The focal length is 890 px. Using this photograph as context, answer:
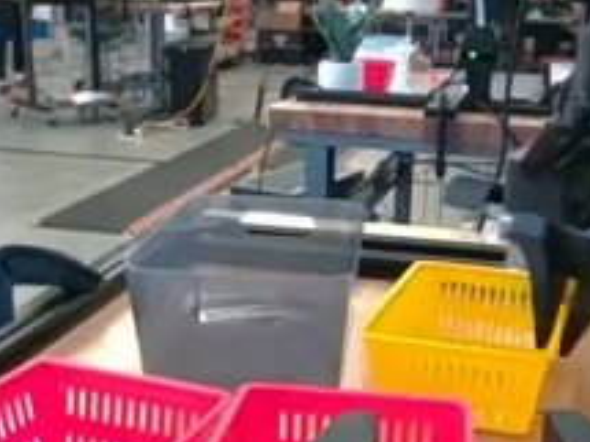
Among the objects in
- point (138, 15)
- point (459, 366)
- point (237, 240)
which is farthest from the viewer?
point (138, 15)

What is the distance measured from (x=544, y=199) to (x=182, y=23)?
185.94 inches

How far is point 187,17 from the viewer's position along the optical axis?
503.0cm

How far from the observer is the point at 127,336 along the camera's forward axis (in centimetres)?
64.7

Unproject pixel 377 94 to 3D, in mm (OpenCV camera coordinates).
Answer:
(190, -281, 2027)

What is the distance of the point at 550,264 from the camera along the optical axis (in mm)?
573

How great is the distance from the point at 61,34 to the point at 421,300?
4.993 m

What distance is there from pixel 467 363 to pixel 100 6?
4.771 m

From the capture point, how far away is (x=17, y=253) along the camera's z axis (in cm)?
70.4

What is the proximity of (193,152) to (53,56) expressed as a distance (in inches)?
41.09

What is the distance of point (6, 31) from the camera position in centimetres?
523.8

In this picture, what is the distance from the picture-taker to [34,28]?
5.063m

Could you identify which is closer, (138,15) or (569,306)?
(569,306)

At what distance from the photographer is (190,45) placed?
5018 millimetres

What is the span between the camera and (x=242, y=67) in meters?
5.322

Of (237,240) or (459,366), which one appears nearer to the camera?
(459,366)

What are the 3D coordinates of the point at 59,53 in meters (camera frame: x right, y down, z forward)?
(-1.333, -0.946, 5.377)

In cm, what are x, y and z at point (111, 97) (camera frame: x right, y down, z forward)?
(-101.9, -68.5, 524.7)

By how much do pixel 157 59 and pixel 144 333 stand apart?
4.670 metres

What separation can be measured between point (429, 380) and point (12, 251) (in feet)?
1.161

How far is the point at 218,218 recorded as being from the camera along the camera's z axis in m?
0.755

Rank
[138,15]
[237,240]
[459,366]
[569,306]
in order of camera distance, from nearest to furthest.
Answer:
[459,366], [569,306], [237,240], [138,15]
